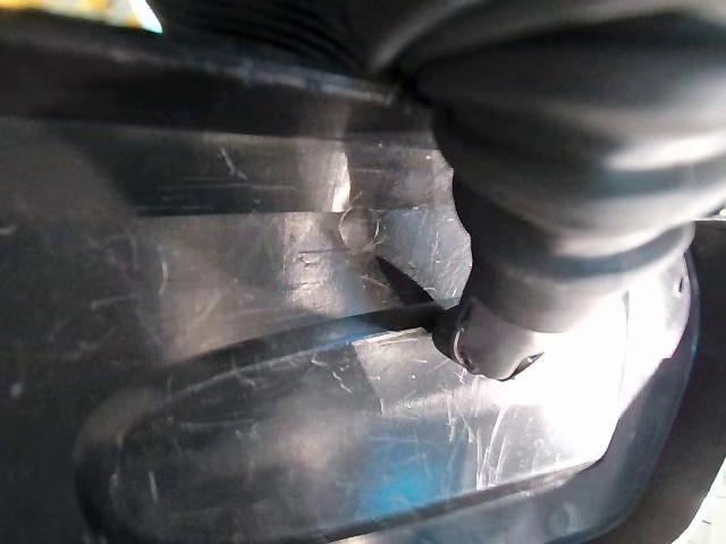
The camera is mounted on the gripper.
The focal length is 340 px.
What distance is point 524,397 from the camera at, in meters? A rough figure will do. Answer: About 0.12 m from the camera.
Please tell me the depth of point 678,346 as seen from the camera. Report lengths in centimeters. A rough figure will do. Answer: About 15 cm.
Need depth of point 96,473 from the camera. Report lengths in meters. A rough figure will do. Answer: Maybe 0.07 m.
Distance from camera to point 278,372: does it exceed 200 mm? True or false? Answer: False.
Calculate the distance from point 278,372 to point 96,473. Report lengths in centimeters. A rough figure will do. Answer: It's about 4 cm.
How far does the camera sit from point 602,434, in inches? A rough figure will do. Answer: About 5 in.
